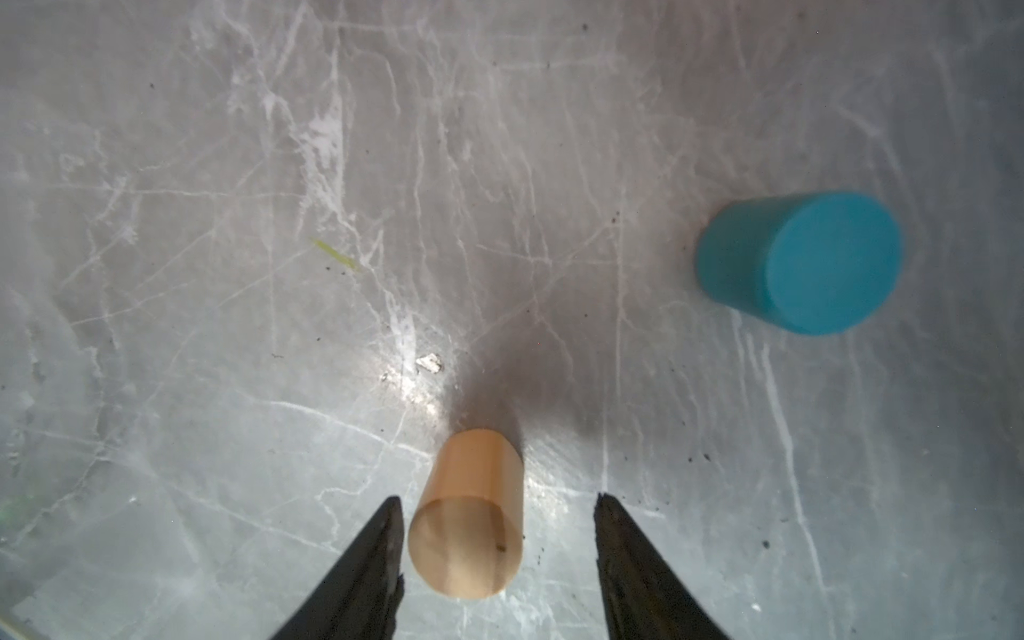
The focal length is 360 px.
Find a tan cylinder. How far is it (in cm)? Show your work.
Pixel: (467, 521)
Endpoints: (415, 512), (522, 514)
Apparent size = √((522 − 415)² + (514 − 512)²) = 107 px
Actual size ≈ 2.8 cm
Depth = focal length × actual size / apparent size = 360 × 2.8 / 107 = 9.4 cm
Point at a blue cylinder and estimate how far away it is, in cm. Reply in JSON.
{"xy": [798, 258], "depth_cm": 7.4}
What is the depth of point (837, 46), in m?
0.09
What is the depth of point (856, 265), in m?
0.07
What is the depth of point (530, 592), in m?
0.13
